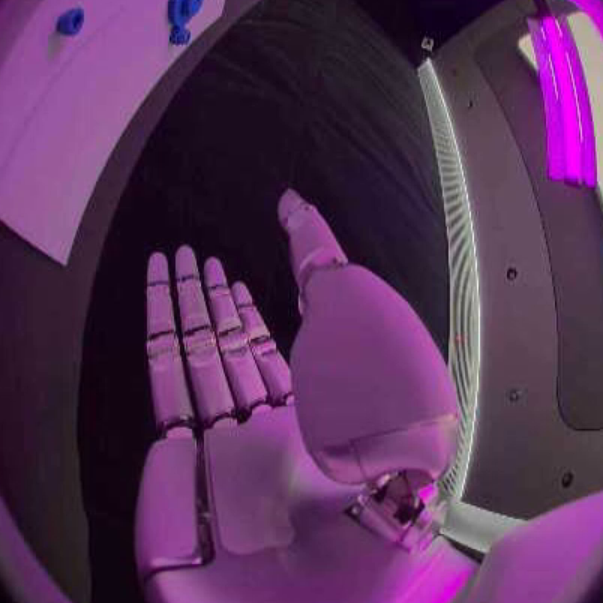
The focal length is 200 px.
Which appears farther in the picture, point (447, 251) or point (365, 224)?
point (447, 251)

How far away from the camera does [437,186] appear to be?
1373 millimetres

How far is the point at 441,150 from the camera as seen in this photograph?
139.7 centimetres

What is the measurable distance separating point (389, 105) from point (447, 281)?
1.185 meters

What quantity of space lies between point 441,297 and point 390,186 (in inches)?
29.57

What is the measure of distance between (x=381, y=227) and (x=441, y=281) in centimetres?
69.7

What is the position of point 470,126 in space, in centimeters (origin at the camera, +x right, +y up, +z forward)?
(152.2, 123.9, 113.4)

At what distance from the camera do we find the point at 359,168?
0.945m

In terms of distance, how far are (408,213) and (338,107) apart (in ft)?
2.244

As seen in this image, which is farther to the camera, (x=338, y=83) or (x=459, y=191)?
(x=459, y=191)

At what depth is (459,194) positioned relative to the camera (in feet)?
4.179

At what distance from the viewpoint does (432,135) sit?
4.809 ft

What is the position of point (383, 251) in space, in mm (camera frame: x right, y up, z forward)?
(431, 209, 988)

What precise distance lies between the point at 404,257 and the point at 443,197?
2.940 ft

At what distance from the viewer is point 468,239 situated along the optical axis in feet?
3.971

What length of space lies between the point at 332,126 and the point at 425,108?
156.1 cm

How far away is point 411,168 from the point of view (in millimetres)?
1196

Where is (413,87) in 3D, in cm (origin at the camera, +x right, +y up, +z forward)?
(115.8, 176.5, 140.7)

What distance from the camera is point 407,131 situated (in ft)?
4.017

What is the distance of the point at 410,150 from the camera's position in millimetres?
1212

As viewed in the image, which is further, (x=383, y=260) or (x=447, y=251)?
(x=447, y=251)
